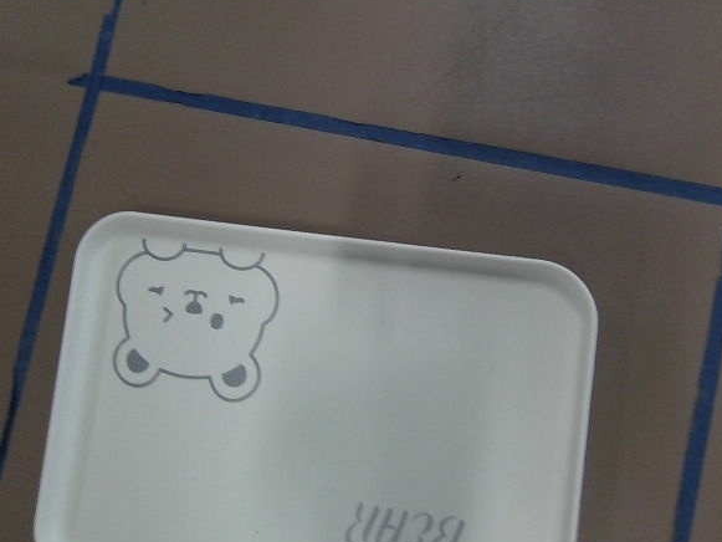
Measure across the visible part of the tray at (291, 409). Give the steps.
True span ≈ 31.1 cm
Edge pixels: (55, 395), (583, 447)
Span in the image = √((583 − 55)² + (447 − 395)²) = 531 px
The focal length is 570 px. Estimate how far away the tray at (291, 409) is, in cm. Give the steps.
Distance = focal length × true span ÷ span in the image = 570 × 31.1 ÷ 531 = 33.4 cm
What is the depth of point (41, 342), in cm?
35.9
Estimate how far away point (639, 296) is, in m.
0.33
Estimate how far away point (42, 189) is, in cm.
36.8
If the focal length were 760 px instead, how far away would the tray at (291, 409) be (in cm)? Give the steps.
Distance = focal length × true span ÷ span in the image = 760 × 31.1 ÷ 531 = 44.5 cm
